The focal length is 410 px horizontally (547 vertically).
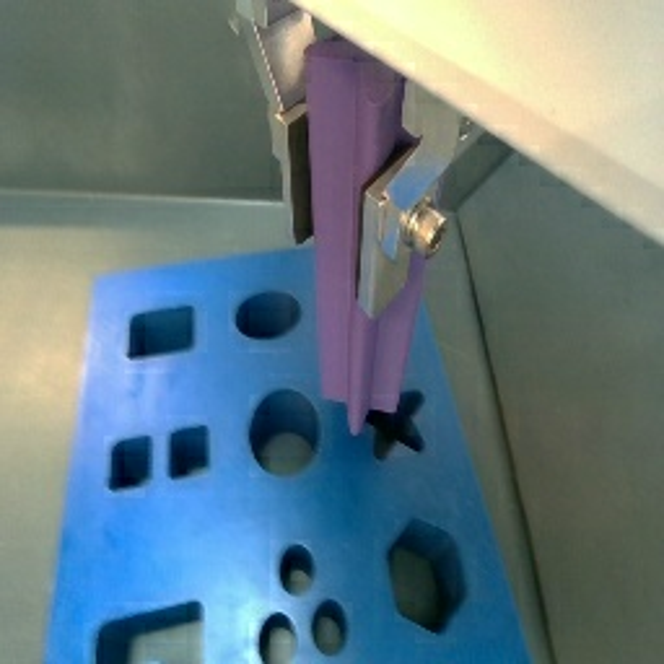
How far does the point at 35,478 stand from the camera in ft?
0.891

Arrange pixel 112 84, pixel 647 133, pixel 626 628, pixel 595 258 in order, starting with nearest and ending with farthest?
pixel 647 133
pixel 626 628
pixel 595 258
pixel 112 84

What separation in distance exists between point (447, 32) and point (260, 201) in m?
0.339

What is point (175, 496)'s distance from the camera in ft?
0.729

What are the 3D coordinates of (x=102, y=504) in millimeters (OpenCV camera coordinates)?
(-121, 71, 218)

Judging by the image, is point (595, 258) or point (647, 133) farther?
point (595, 258)

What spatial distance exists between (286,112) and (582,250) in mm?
256

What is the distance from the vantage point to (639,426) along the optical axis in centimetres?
23.7

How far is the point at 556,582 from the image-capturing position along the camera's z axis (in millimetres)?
246

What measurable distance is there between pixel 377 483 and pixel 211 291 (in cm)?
14.9

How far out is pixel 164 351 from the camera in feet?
0.984

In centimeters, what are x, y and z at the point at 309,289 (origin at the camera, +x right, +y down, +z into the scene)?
(-1.0, -2.3, 29.1)

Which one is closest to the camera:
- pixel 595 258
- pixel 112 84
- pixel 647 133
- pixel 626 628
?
pixel 647 133

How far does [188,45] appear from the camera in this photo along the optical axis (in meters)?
0.327

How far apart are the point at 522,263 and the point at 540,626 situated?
19.7cm

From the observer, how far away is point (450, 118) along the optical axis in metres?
0.094

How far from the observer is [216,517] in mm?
219

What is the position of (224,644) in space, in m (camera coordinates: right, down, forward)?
(-0.048, 0.113, 0.193)

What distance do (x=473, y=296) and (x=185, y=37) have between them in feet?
0.958

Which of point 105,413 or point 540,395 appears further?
point 540,395

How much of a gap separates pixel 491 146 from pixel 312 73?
306 millimetres

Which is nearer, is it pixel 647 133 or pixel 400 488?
pixel 647 133

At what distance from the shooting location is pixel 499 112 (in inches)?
2.79
